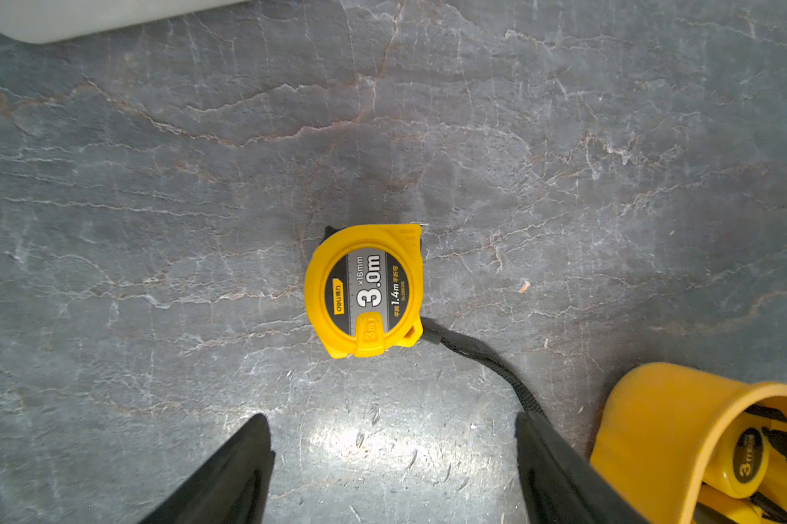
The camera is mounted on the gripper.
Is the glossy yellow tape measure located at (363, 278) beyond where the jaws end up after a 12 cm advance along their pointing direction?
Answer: no
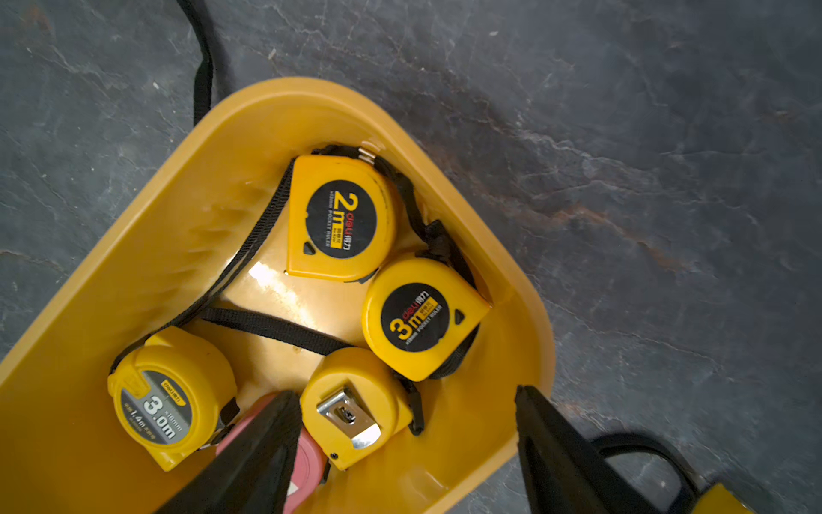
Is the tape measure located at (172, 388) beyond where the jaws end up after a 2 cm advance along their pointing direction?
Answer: yes
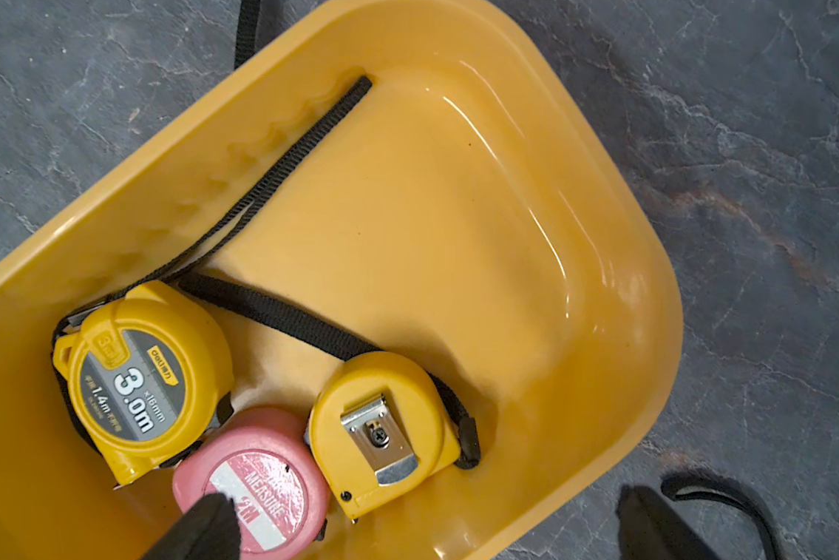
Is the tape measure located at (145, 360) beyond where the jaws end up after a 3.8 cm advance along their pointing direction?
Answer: yes
